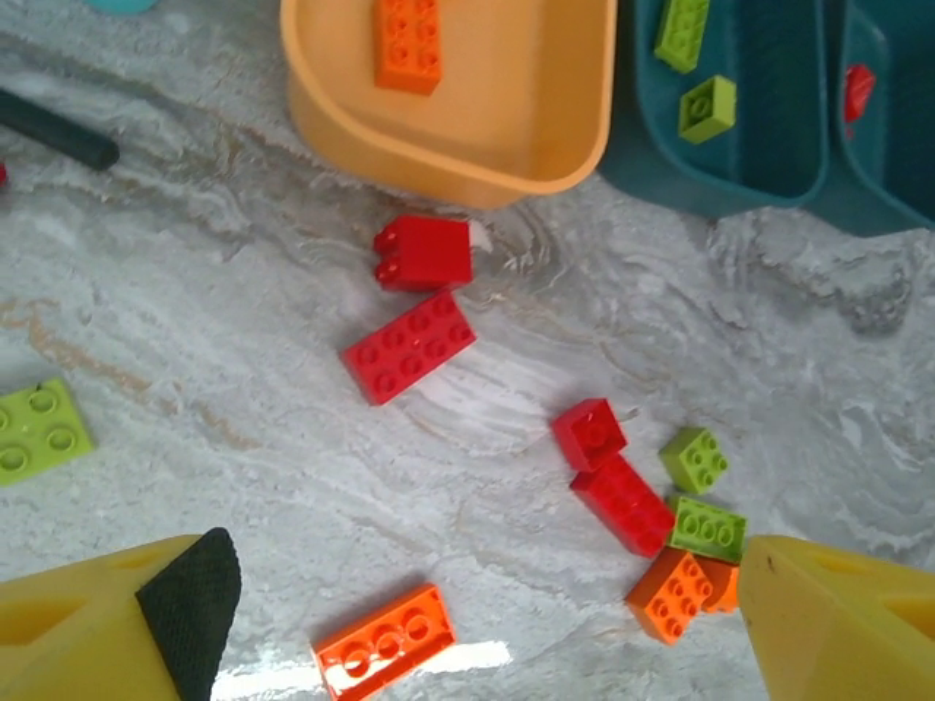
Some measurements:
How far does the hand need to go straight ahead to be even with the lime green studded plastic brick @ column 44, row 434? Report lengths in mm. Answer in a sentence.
The approach-axis offset between the TCP and the lime green studded plastic brick @ column 44, row 434 is 112 millimeters.

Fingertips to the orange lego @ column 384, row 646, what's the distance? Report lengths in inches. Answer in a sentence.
The distance from the fingertips to the orange lego @ column 384, row 646 is 8.6 inches.

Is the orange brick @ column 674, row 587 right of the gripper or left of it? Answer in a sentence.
To grasp the orange brick @ column 674, row 587, the jaws have to slide right.

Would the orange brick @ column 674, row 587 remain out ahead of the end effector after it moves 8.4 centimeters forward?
yes

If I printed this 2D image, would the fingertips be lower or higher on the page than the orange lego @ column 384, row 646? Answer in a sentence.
In the 2D image, the fingertips appear higher than the orange lego @ column 384, row 646.

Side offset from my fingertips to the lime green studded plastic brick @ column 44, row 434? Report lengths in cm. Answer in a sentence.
The lateral move that lines the hand up with the lime green studded plastic brick @ column 44, row 434 is 16.8 centimeters left.

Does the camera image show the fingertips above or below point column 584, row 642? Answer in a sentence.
The fingertips appear above point column 584, row 642 in the camera image.

